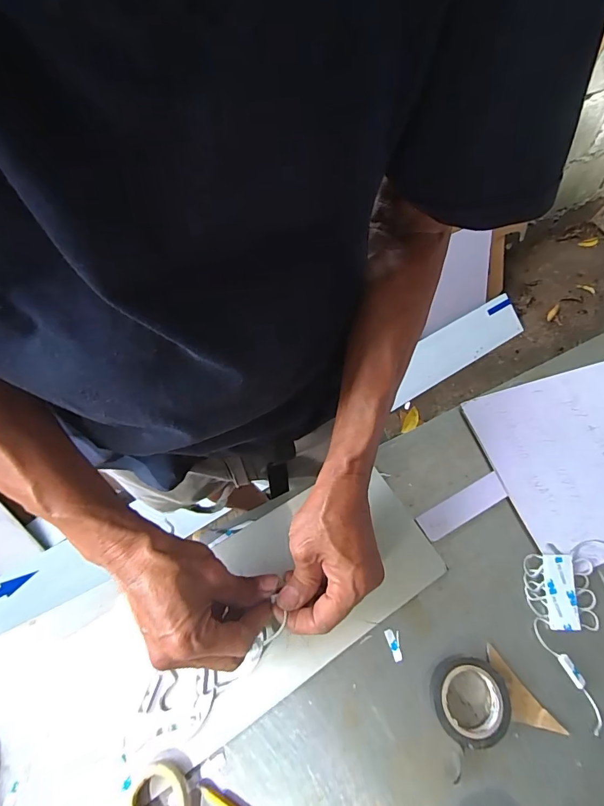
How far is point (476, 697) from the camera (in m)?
0.330
